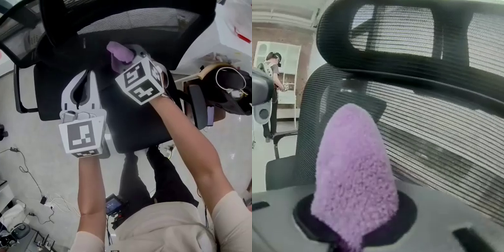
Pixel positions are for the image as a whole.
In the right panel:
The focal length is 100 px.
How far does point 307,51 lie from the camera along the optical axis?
1743 millimetres

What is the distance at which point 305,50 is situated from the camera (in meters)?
1.696

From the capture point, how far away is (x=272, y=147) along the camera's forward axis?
955mm

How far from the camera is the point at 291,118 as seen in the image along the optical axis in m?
2.034

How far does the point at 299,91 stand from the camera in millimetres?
1979

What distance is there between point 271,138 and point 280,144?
246 mm

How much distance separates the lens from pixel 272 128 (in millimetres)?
1041

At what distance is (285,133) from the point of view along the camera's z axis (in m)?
0.495

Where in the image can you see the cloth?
[356,171]

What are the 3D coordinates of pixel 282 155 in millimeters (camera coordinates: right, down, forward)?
(-1342, 447, 942)

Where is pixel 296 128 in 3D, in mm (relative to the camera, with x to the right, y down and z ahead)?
(-1868, 66, 1733)

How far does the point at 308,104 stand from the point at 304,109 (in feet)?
0.056

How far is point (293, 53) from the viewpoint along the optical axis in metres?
1.373

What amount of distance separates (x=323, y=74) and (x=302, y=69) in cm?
283.4
